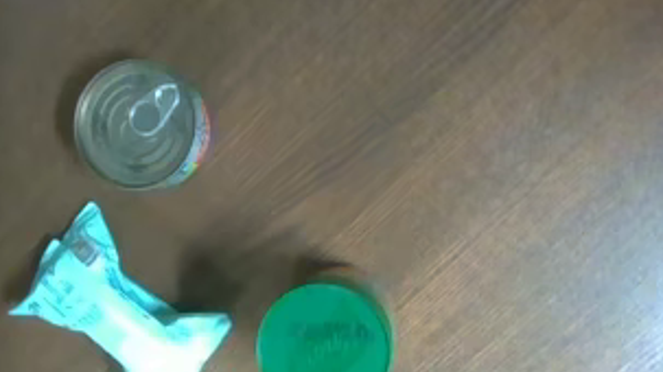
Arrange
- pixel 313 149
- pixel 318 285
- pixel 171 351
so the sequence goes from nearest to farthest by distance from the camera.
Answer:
pixel 318 285, pixel 171 351, pixel 313 149

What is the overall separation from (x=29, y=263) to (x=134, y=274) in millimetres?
73

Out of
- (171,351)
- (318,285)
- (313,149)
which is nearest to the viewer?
(318,285)

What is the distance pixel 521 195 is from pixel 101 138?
24.6 centimetres

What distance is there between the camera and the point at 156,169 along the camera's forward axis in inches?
16.08

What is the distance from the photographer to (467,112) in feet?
1.383

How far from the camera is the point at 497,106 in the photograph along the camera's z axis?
420 mm

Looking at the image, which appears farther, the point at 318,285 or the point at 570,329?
the point at 570,329

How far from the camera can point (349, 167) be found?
0.428 metres

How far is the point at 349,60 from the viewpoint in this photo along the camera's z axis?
42.8 centimetres

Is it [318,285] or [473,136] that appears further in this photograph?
[473,136]

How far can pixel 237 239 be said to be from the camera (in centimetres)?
43.5

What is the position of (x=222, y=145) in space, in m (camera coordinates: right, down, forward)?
(-0.068, -0.025, 0.436)

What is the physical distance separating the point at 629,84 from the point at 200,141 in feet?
0.799

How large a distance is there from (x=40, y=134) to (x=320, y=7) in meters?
0.197

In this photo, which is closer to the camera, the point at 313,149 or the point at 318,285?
the point at 318,285

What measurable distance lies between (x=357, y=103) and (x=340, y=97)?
0.037ft

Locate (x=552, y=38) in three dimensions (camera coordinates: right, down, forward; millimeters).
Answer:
(124, -83, 417)

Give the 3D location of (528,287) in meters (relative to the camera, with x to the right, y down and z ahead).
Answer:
(0.112, 0.059, 0.418)

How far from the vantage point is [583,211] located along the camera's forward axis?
415 millimetres

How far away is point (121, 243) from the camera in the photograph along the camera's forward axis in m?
0.442

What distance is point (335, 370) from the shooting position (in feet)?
1.130

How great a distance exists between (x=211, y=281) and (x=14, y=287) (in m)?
0.135
